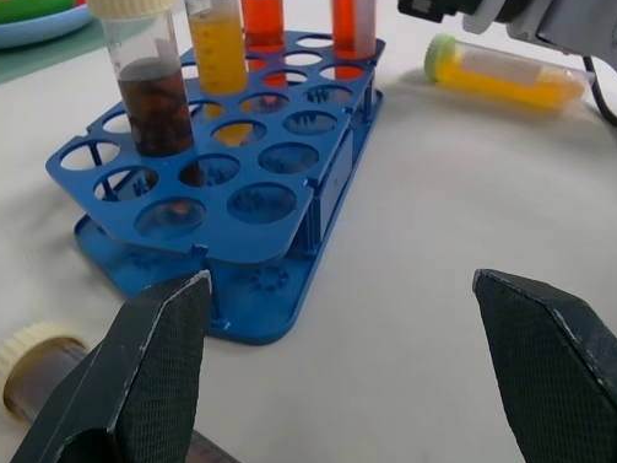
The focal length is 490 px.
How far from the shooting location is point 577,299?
79mm

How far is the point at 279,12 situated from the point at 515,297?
0.961 feet

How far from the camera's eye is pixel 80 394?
62mm

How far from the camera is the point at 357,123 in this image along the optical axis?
325mm

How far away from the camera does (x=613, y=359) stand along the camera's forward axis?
6.7cm

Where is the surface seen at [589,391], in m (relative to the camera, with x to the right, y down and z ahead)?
(0.038, 0.022, 0.065)

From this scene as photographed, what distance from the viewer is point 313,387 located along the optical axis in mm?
178

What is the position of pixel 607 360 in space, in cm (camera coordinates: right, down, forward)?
(4.1, 1.8, 6.7)

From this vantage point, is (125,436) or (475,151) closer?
(125,436)

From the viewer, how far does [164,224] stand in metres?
0.196

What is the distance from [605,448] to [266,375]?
0.136 m

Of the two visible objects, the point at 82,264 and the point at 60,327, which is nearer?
the point at 60,327

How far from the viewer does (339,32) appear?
0.308 meters

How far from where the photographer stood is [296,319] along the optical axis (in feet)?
0.666

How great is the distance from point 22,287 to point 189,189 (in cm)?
9.8

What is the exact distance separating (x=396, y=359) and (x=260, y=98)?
16.8cm

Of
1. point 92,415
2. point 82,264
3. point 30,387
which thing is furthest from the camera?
point 82,264
